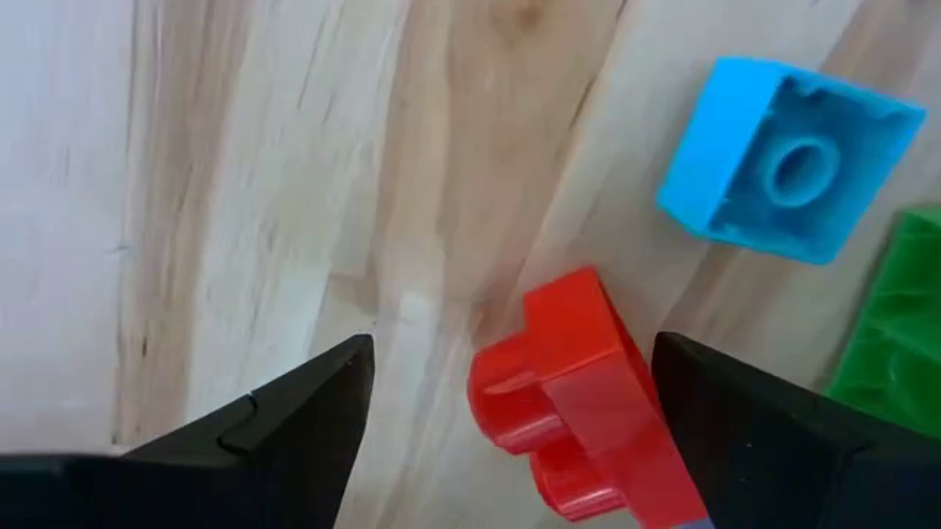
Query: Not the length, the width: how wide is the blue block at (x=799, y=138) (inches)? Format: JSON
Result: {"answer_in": 1.4}
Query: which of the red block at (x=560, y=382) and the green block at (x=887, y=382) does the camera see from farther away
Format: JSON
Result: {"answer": "green block"}
